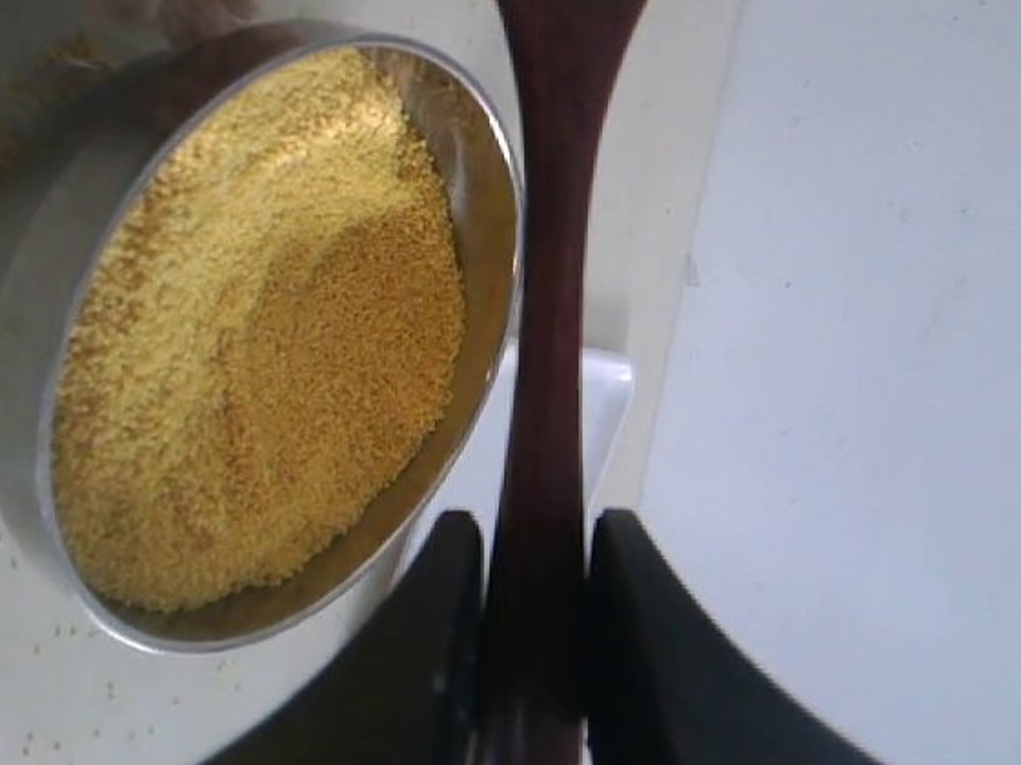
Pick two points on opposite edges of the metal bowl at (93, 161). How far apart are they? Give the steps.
True size: about 13.1 cm
Edge pixels: (234, 648), (254, 27)
Size in the image = sqrt((254 - 234)^2 + (648 - 27)^2) = 621 px
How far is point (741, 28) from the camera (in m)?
0.506
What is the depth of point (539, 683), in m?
0.098
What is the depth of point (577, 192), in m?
0.106
